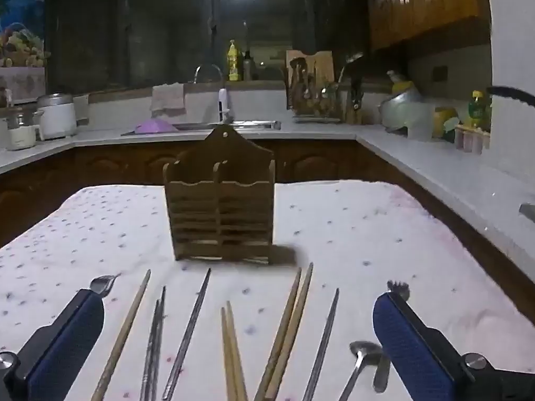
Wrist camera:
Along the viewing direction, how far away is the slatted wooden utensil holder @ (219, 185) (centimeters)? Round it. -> Around 42cm.
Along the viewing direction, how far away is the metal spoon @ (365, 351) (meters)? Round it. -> That's 0.26m.
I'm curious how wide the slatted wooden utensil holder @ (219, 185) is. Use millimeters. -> Maybe 143mm.
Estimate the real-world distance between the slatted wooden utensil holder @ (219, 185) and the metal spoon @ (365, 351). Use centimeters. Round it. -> Roughly 26cm in a straight line.
